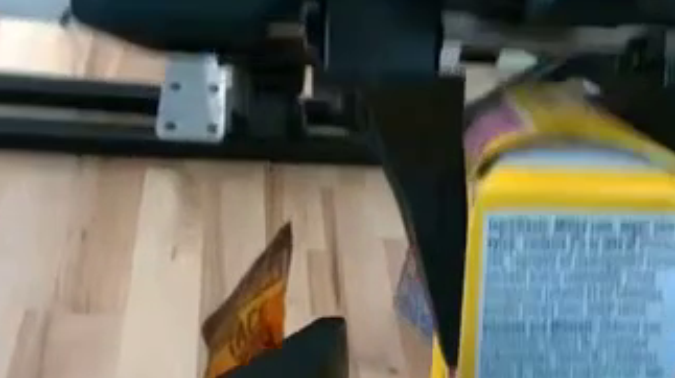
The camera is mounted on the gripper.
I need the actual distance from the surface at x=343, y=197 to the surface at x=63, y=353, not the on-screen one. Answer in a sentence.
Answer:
The surface at x=343, y=197 and the surface at x=63, y=353 are 23.1 cm apart.
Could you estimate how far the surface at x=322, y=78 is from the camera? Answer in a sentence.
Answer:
The image puts the surface at x=322, y=78 at a depth of 13.4 cm.
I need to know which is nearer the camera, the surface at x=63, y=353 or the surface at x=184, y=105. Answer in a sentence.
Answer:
Measured from the camera, the closer of the surface at x=63, y=353 and the surface at x=184, y=105 is the surface at x=63, y=353.
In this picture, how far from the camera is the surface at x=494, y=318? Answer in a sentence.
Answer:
The distance from the camera to the surface at x=494, y=318 is 11.0 cm.
